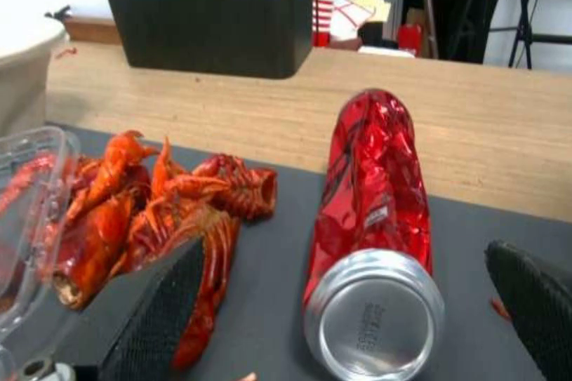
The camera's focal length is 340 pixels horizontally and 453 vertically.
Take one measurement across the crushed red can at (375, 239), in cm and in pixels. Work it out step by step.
Actual span: about 5.7 cm
Edge pixels: (312, 243), (430, 237)
Span in the image = sqrt((430 - 312)^2 + (243 - 237)^2) = 118 px
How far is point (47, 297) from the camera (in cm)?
18.5
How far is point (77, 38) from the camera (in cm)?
50.8
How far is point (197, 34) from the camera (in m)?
0.381
